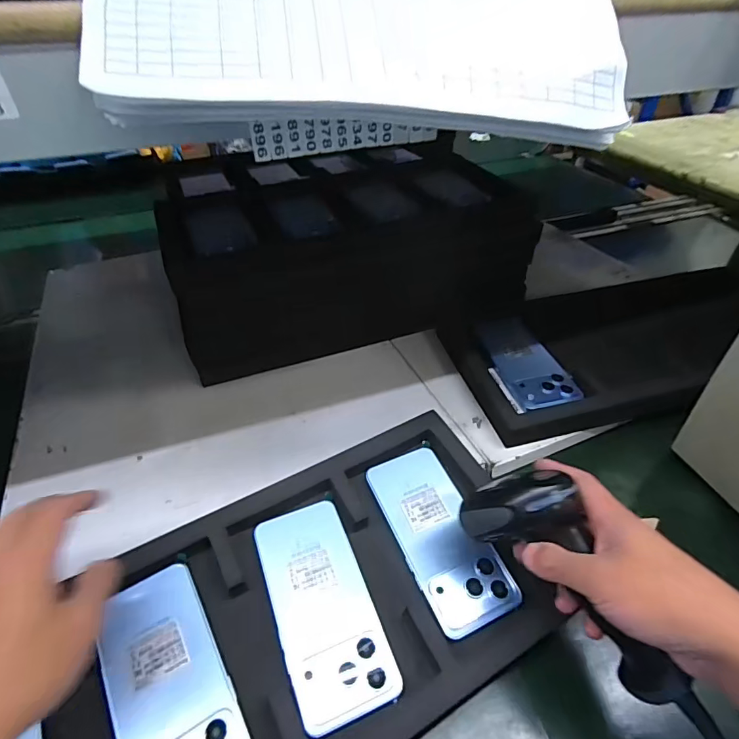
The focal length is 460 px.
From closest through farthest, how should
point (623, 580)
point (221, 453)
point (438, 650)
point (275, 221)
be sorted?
point (623, 580)
point (438, 650)
point (221, 453)
point (275, 221)

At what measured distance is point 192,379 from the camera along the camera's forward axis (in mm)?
610

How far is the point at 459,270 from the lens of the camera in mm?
635

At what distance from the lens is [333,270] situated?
614 millimetres

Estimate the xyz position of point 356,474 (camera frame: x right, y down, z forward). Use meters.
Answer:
(-0.012, 0.100, 0.437)

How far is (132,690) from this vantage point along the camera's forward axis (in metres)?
0.324

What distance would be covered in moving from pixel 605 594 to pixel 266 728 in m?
0.241

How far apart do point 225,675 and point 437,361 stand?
410mm

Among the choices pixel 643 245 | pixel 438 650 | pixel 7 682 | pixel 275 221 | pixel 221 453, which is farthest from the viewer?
pixel 643 245

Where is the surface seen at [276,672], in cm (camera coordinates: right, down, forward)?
(-6.8, 22.0, 33.6)

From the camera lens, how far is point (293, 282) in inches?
23.57

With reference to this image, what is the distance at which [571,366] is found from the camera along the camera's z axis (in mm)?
595

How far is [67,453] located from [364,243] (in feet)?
1.418

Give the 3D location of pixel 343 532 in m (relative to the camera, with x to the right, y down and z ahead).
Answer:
(-0.023, 0.144, 0.408)

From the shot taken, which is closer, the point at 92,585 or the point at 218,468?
the point at 92,585

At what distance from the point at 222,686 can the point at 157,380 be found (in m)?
0.403

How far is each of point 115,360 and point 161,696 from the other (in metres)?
0.456

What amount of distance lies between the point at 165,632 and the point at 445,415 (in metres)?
0.344

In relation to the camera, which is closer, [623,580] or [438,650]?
[623,580]

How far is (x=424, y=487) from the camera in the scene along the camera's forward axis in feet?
1.453

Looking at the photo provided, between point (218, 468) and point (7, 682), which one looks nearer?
point (7, 682)

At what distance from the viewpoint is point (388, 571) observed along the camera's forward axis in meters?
0.388

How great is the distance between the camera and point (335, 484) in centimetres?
42.6
